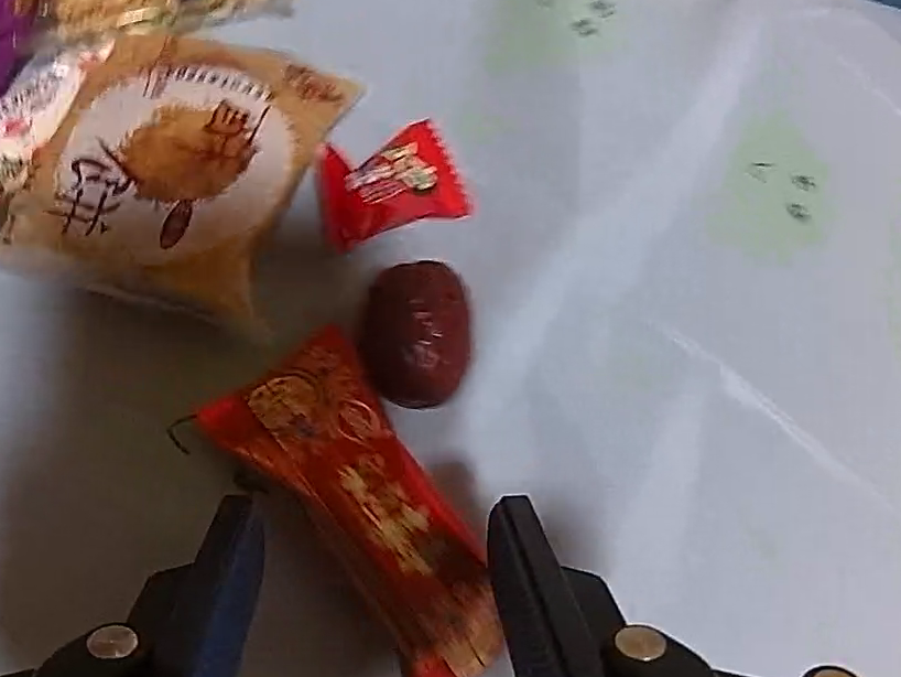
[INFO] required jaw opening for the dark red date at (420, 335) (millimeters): 26
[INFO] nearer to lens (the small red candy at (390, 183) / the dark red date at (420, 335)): dark red date
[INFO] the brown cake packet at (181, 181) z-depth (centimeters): 14.6
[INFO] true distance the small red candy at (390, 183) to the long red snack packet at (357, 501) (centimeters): 8.3
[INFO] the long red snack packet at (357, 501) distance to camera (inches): 5.3
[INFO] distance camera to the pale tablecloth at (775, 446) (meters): 0.157
